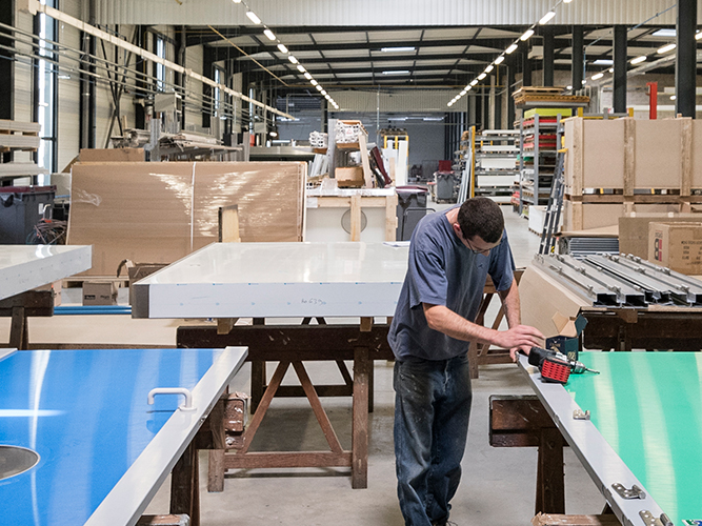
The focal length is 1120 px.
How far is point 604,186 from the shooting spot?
10465 mm

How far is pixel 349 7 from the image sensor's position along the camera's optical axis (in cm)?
2094

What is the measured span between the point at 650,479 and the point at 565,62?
33.2 metres

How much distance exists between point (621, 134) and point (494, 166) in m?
16.6

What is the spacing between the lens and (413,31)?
29.7 metres

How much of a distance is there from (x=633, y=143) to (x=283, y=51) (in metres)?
17.1

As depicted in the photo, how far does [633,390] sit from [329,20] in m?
18.4

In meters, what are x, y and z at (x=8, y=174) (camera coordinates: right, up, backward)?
(-4.71, 1.26, -16.99)

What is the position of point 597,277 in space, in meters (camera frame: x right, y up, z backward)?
(1.29, -0.07, -5.77)

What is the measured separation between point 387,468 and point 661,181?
605cm

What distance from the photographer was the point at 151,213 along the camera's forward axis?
10022 millimetres

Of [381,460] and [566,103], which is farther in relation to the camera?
[566,103]

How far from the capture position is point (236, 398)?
3398 mm

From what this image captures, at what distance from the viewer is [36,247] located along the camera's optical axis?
6.87 m

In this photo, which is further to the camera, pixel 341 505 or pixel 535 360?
pixel 341 505

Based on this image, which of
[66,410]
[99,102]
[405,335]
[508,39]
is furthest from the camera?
[508,39]

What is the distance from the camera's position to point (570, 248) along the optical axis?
9802 mm

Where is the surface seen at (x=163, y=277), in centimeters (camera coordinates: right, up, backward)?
(-74, -6, -481)

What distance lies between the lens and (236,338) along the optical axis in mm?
5176

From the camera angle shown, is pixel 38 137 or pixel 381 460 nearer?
pixel 381 460

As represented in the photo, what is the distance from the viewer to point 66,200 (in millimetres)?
15441

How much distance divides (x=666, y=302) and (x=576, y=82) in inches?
717

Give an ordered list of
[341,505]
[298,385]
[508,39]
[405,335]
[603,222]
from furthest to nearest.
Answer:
[508,39]
[603,222]
[298,385]
[341,505]
[405,335]
